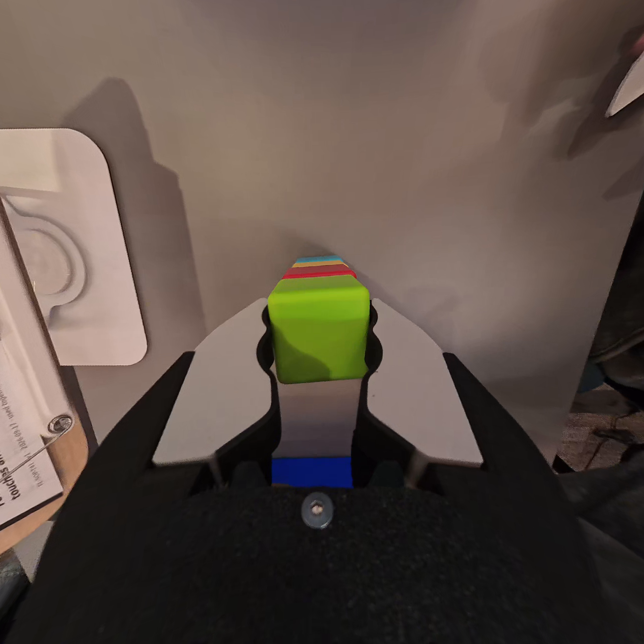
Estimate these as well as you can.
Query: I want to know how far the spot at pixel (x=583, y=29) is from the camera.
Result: 8.3in
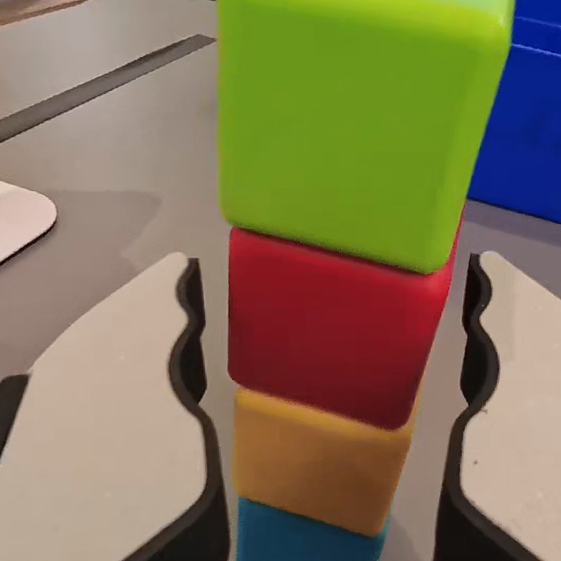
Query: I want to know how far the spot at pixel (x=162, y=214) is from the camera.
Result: 13.7in
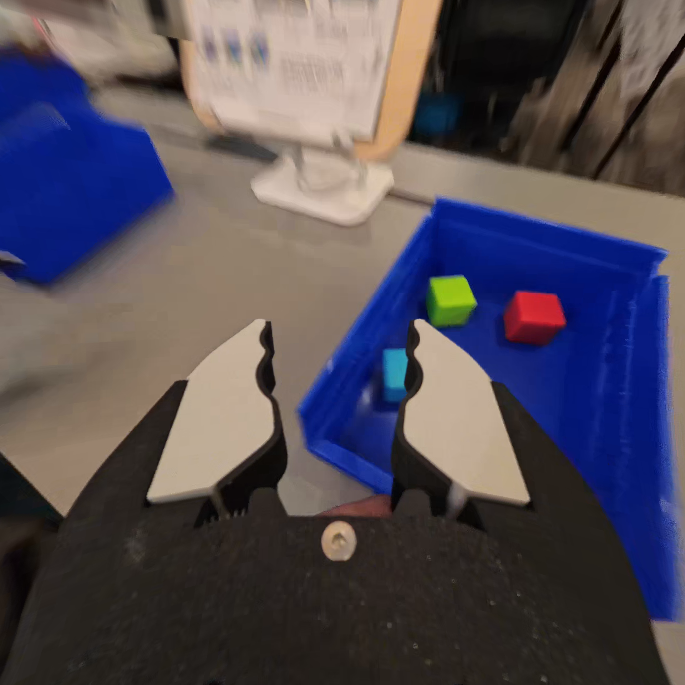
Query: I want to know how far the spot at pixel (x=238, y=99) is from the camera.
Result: 15.2in
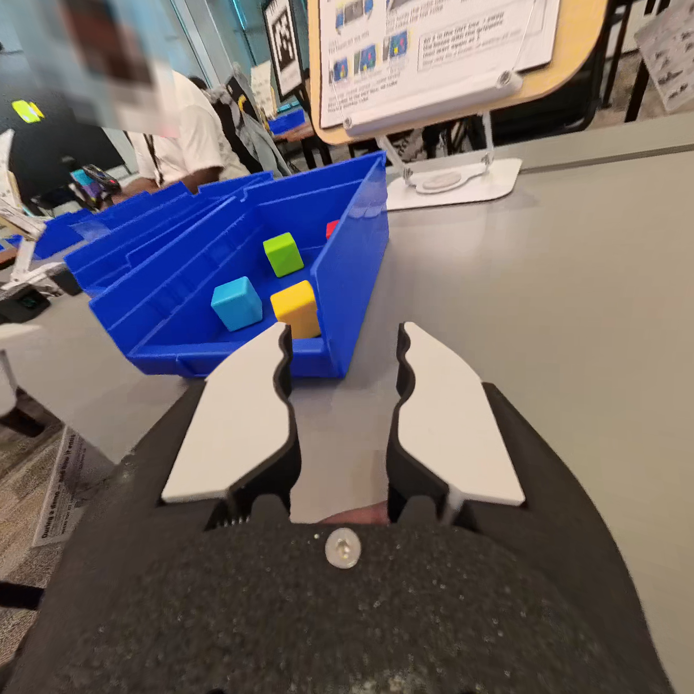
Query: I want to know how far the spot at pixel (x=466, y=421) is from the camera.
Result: 3.1in
